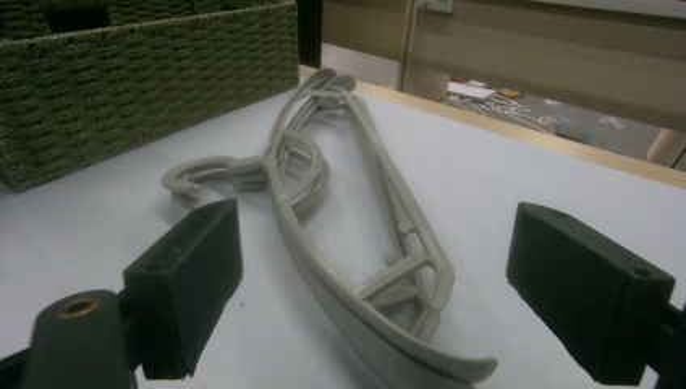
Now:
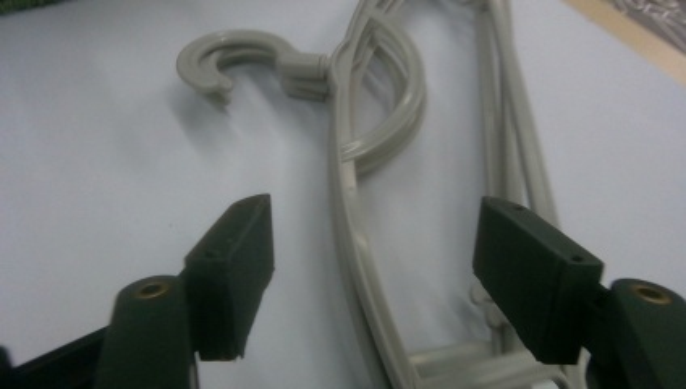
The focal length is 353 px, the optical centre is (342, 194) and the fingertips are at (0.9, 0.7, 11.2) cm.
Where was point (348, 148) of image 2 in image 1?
[284, 197]
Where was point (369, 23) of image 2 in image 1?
[283, 137]
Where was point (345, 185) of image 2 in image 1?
[288, 216]
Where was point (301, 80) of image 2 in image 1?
[245, 175]
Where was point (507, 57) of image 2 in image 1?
[372, 139]
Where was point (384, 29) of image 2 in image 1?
[293, 138]
